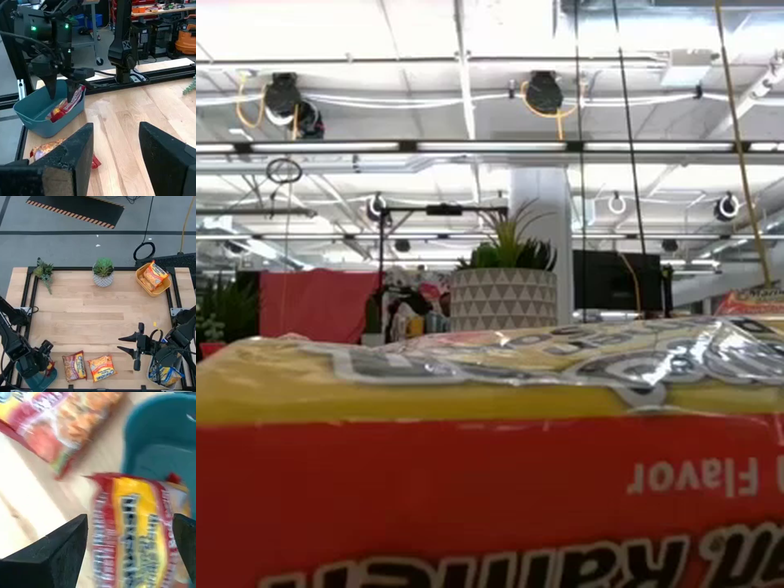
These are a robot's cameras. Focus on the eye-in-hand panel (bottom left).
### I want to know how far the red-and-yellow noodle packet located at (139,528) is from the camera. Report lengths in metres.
About 0.125 metres.

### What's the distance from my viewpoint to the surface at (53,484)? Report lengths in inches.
That's 8.2 inches.

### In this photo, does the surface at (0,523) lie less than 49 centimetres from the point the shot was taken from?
Yes.

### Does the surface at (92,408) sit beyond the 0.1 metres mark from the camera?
Yes.

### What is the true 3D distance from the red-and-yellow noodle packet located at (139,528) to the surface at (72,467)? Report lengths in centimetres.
I'd say 11.1 centimetres.

